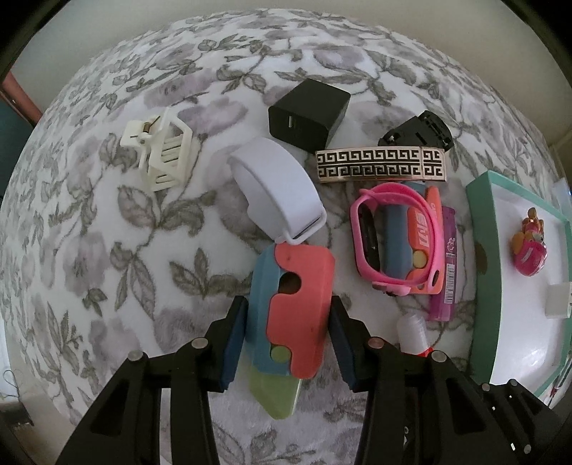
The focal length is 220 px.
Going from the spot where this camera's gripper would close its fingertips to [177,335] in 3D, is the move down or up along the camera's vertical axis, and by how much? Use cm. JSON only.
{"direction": "down", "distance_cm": 2.1}

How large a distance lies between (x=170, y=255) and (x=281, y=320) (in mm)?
82

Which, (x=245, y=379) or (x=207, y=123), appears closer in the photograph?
(x=245, y=379)

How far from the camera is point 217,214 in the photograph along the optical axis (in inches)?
5.23

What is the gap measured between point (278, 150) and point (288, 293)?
0.07 metres

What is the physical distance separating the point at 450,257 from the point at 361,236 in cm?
6.9

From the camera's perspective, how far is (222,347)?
0.254 ft

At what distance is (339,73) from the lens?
0.16 meters

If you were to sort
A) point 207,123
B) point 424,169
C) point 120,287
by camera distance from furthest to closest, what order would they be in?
point 207,123
point 120,287
point 424,169

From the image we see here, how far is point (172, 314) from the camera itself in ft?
0.39

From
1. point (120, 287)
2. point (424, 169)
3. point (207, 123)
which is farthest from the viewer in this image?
point (207, 123)

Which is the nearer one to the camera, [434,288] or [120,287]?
[434,288]

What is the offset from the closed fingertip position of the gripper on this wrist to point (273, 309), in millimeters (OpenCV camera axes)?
(-5, -4, -27)

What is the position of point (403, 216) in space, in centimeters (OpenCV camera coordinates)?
(6.9, -1.7, 11.4)

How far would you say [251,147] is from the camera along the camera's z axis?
91mm

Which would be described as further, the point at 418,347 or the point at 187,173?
the point at 187,173

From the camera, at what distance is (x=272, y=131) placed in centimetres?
13.9

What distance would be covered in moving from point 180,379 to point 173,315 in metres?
0.07

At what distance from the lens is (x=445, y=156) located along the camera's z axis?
14.2cm

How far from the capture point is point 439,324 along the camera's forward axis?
11.7cm

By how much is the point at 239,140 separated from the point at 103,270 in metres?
0.14

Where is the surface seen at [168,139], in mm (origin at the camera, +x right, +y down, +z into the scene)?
(-93, -85, 143)

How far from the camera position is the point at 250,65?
15.6cm

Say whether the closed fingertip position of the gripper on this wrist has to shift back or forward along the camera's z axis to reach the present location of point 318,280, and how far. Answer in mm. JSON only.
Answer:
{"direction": "back", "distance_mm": 25}

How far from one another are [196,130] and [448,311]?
0.23 metres

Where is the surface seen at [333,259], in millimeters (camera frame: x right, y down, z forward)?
(25, 7, 111)

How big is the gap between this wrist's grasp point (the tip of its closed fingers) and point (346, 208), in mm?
70
